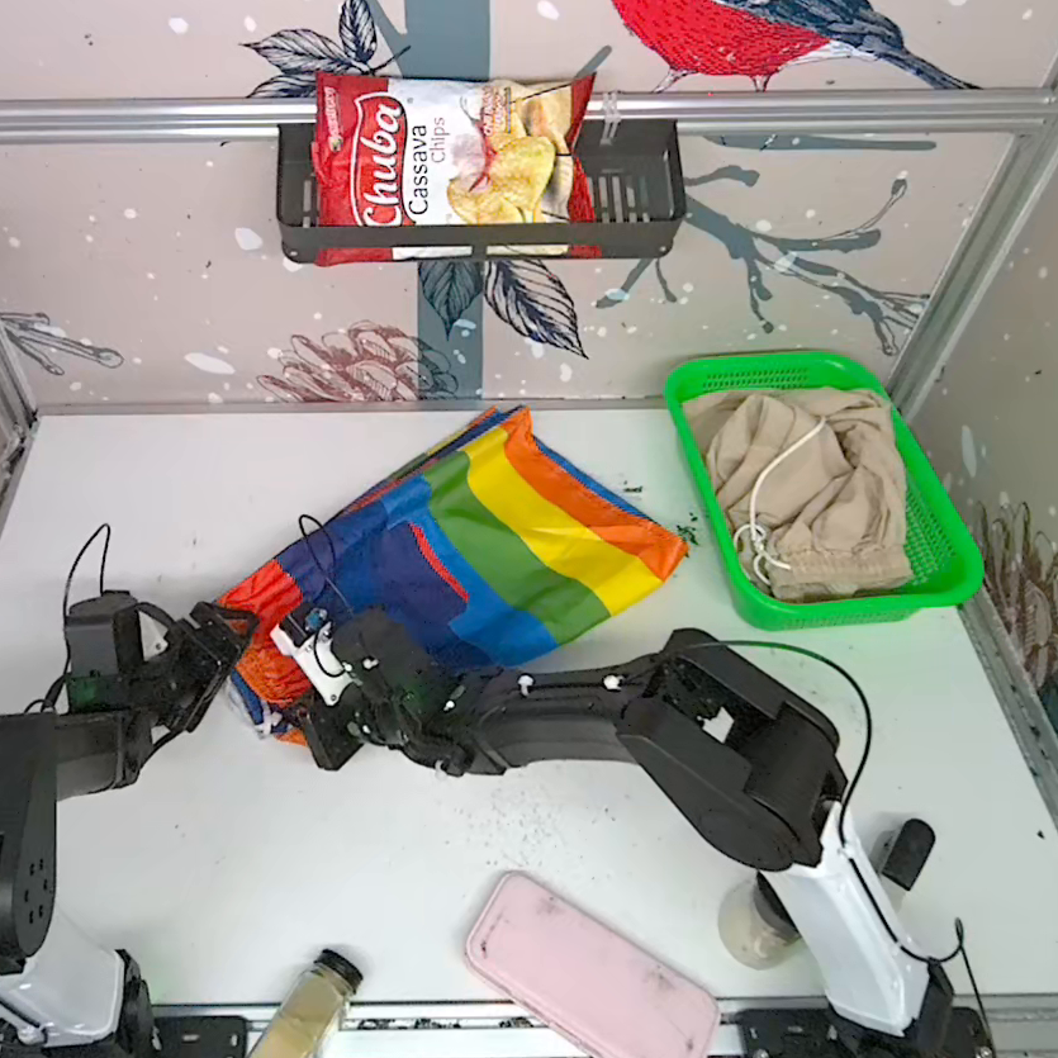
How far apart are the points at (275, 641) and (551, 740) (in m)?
0.32
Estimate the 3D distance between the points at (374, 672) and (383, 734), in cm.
9.3
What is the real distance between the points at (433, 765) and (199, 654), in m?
0.26
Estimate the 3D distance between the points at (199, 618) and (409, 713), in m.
0.25
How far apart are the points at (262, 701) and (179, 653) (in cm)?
11.5
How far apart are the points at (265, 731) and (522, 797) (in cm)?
26.1
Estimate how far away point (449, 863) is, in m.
0.86
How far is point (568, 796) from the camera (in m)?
0.90
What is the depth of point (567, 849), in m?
0.86
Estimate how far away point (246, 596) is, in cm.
95.7
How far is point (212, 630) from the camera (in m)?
0.88
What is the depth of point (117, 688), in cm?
76.3
